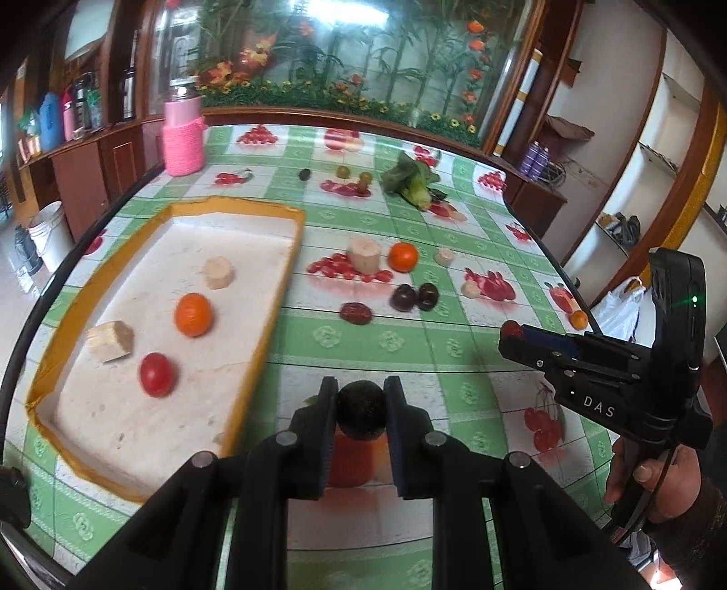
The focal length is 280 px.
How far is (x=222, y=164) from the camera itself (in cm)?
43.6

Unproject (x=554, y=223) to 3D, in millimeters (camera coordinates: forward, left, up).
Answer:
(1393, -1239, 566)

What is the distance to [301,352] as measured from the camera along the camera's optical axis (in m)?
0.224

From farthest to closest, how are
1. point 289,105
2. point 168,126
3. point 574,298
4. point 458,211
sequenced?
point 289,105 > point 458,211 > point 574,298 > point 168,126

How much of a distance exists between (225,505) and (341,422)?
60mm

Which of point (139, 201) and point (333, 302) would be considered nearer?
point (333, 302)

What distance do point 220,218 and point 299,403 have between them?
237mm

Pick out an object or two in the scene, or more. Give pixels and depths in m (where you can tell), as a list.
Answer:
- dark round fruit [361,411]: 0.108 m
- tray [273,295]
- orange [194,313]: 0.191 m
- pale chunk [110,341]
- table [409,359]: 0.245 m
- cherry tomato [157,375]: 0.154 m

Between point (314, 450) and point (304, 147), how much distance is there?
1.999 feet

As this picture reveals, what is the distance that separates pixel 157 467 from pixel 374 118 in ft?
4.641

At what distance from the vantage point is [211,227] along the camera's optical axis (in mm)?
298

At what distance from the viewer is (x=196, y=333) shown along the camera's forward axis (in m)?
0.196

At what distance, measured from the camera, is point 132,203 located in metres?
0.306

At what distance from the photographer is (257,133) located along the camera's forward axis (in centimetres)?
49.5

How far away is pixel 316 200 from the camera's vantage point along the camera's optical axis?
390mm

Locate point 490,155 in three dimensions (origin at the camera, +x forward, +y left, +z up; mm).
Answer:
(1229, -716, 862)

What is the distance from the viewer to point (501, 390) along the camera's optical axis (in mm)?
242

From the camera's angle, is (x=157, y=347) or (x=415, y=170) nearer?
(x=157, y=347)
